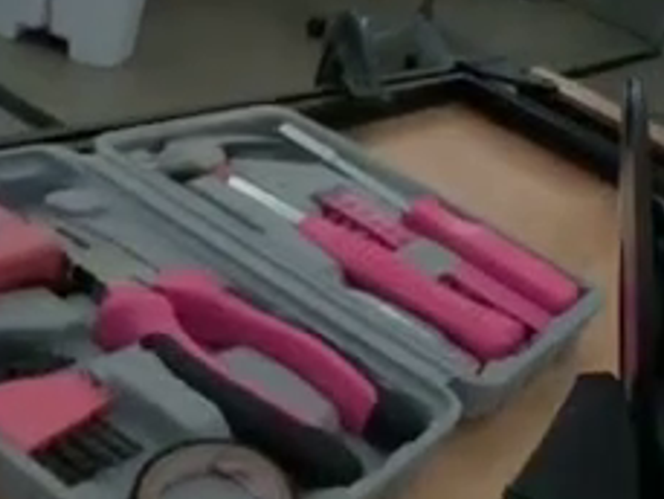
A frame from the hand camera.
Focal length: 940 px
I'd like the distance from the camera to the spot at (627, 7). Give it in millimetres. 4458
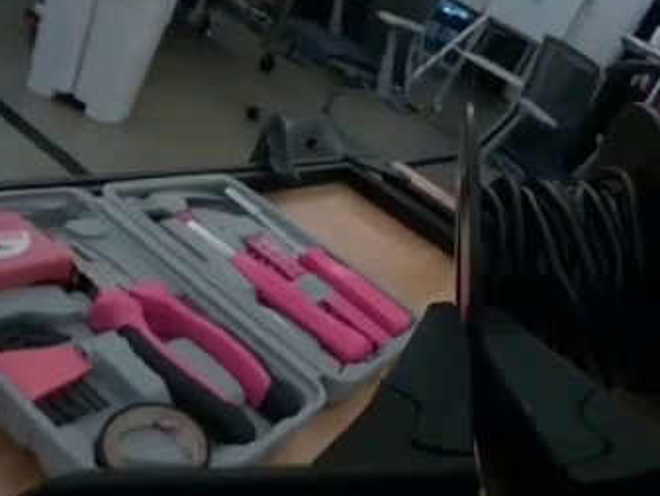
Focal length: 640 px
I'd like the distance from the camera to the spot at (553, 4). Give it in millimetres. 4333
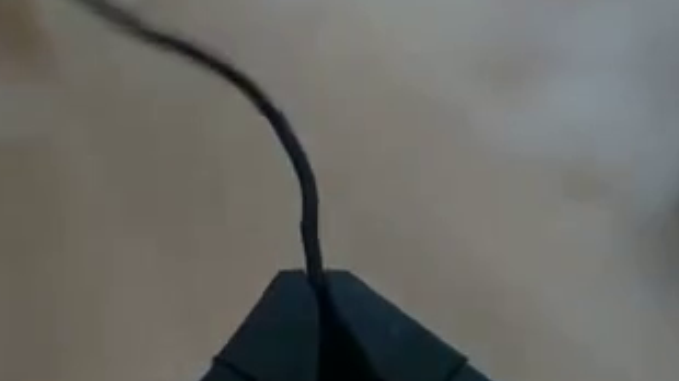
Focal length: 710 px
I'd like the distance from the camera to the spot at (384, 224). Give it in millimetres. 213
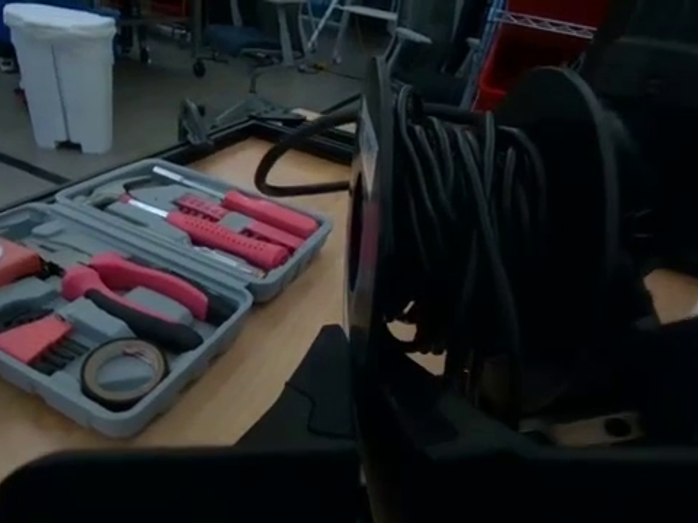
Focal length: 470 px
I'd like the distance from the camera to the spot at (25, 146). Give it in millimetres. 2298
